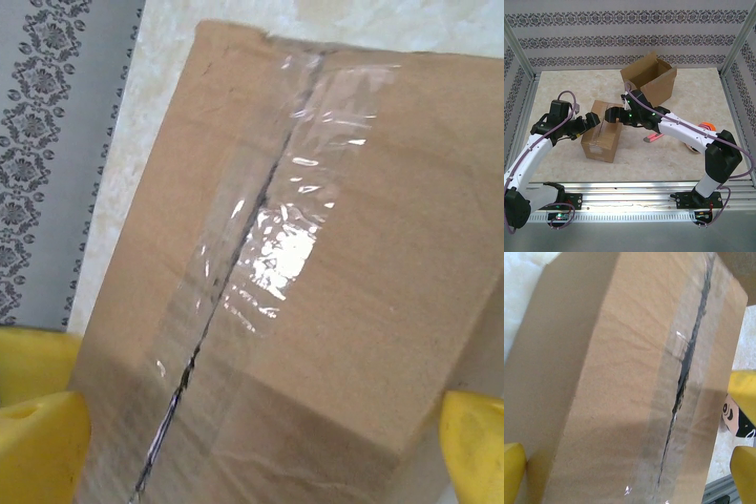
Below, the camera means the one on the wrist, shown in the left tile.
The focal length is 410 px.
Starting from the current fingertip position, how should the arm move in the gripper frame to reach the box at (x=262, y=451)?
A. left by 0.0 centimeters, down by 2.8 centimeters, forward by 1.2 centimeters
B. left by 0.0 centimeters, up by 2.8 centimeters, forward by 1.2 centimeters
A.
